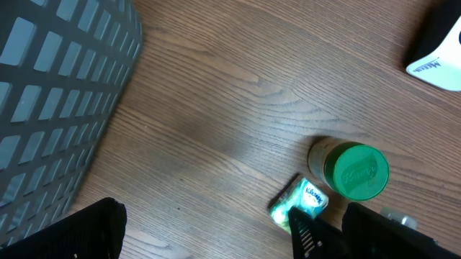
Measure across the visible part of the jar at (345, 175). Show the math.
Physical span ≈ 6.1 cm
Opposite edges: (339, 194), (356, 143)
Span in pixels = √((356 - 339)² + (194 - 143)²) = 54 px
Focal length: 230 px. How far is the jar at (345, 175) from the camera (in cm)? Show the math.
Depth = focal length × physical span / span in pixels = 230 × 6.1 / 54 = 26.0 cm
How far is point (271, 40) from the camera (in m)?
0.33
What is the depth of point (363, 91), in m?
0.34
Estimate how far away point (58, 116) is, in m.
0.19
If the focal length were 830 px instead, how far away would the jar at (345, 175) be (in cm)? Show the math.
Depth = focal length × physical span / span in pixels = 830 × 6.1 / 54 = 93.8 cm
